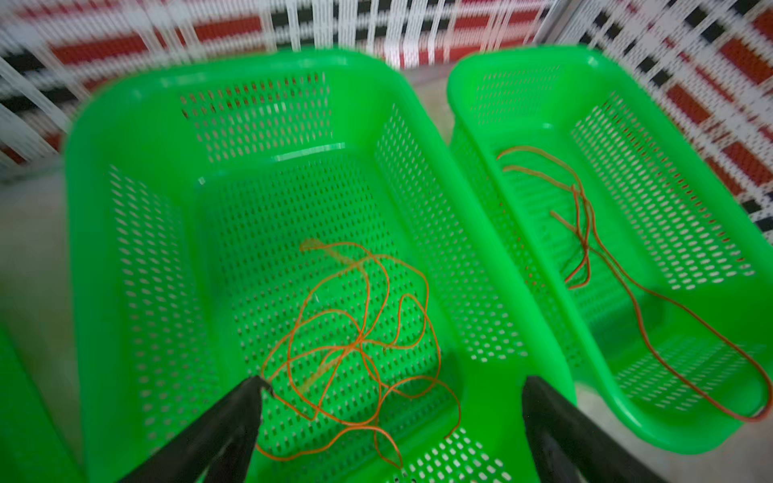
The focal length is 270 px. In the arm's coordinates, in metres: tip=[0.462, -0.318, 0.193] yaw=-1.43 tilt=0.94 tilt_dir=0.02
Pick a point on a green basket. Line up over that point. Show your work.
Green basket: at (554, 99)
Spot straight below the gripper: (360, 386)
Gap right in the picture ≈ 0.258 m
Gap up in the picture ≈ 0.344 m
Picture right, in the arm's axes = (cos(yaw), sin(yaw)) = (cos(-1.43), sin(-1.43)) = (0.140, -0.990)
Picture up, in the arm's axes = (-sin(yaw), cos(yaw)) = (0.990, 0.140)
Move = gap right × picture right + gap up × picture up = 0.258 × (0.140, -0.990) + 0.344 × (0.990, 0.140) = (0.377, -0.207) m
Goal = tip + move = (0.462, -0.318) + (0.377, -0.207) = (0.839, -0.525) m
Length of the move = √(0.377² + (-0.207)²) = 0.430 m
Lined up already (within 0.02 m)? 0.430 ≥ 0.02, so no
